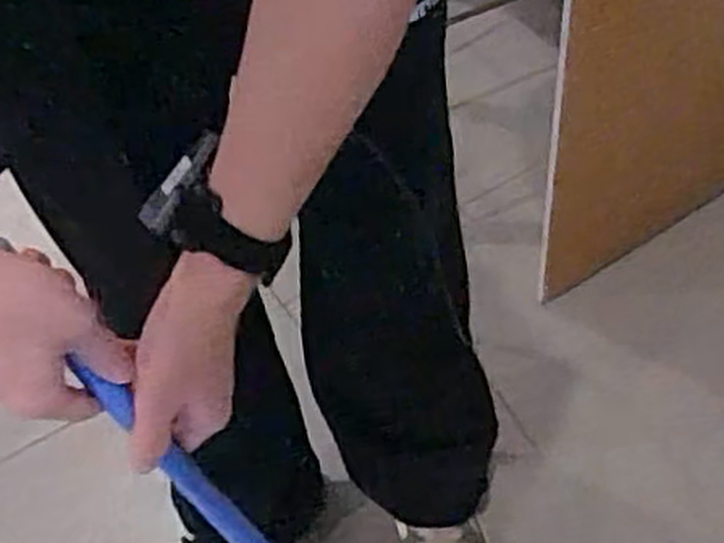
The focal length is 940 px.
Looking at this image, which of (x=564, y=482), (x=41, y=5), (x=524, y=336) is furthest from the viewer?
(x=524, y=336)

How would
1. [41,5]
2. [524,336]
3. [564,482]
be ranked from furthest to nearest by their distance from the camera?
[524,336] > [564,482] > [41,5]

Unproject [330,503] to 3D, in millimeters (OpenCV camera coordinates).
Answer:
(-33, 268, 1116)

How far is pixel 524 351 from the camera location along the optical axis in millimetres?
1290

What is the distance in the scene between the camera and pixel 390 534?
1095 millimetres

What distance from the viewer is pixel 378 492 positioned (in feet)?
3.506

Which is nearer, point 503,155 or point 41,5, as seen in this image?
point 41,5

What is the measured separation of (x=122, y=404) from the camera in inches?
22.09

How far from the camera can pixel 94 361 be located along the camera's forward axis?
0.538 metres

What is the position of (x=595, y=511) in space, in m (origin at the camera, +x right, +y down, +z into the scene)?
(0.288, 0.294, 1.145)

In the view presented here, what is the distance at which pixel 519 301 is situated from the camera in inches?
52.66

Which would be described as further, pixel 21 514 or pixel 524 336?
pixel 524 336

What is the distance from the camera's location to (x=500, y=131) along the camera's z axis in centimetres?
144.4

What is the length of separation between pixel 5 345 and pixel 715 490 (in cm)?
91.8

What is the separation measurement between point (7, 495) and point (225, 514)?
2.161 ft

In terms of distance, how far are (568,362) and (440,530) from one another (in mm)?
342

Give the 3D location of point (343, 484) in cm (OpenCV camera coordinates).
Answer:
(-1.9, 24.8, 112.3)

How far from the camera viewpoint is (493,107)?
1456mm

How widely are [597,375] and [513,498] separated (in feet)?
0.736

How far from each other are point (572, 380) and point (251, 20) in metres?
0.885

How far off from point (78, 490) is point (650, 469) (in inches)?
27.42

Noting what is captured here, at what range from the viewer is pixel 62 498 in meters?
1.180

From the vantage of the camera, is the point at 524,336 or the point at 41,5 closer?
the point at 41,5
